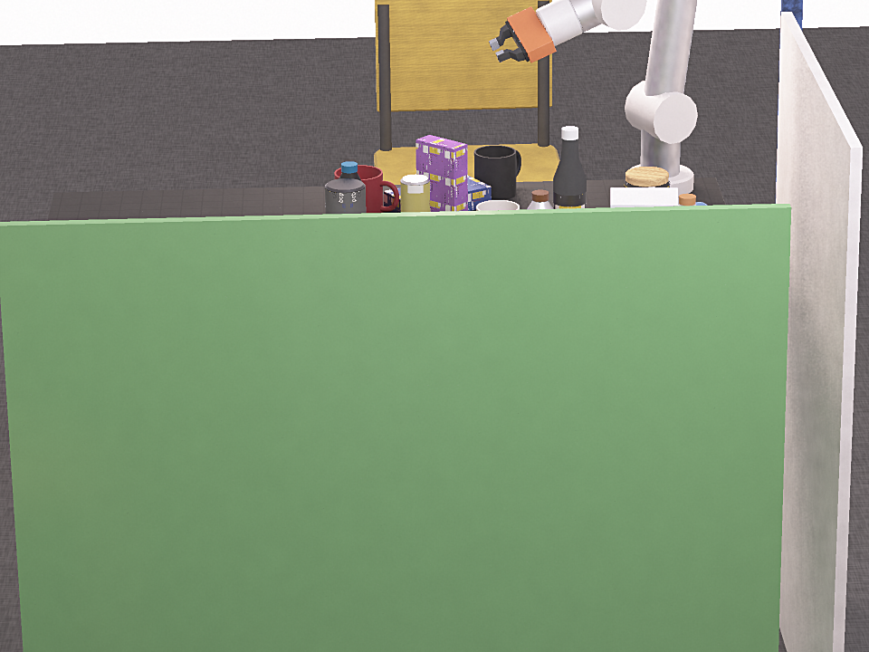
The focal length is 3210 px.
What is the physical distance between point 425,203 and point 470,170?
178.7 centimetres

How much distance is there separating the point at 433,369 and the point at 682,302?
16.80 inches

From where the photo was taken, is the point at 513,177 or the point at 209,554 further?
the point at 513,177

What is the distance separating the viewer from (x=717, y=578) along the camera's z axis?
215.56 inches

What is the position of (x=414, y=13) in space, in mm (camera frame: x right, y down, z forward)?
(-48, -740, 7597)

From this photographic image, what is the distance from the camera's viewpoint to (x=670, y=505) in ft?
17.794

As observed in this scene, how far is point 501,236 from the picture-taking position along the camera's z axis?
524.1cm

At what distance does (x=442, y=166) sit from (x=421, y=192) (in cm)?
9.7

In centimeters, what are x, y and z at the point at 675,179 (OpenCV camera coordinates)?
(45.6, -27.6, 606.7)

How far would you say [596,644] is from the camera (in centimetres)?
551.2

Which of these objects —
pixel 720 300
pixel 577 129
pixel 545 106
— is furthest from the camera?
pixel 545 106

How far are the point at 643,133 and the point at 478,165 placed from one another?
31.7cm

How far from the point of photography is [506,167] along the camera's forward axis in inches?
238.43

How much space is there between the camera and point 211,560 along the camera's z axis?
17.815ft

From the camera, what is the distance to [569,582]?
5.468m

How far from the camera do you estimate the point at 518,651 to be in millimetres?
5512
